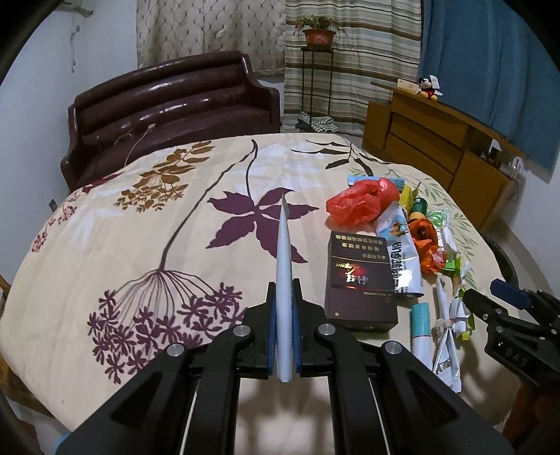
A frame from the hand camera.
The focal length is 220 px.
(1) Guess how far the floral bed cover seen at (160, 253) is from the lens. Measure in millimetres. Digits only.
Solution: 199
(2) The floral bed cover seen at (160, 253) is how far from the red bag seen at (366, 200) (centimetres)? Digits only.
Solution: 22.6
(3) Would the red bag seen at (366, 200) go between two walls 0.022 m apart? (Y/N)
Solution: N
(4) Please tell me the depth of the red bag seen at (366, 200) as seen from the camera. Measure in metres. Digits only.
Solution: 0.215
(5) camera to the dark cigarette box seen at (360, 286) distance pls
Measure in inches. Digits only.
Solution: 6.1
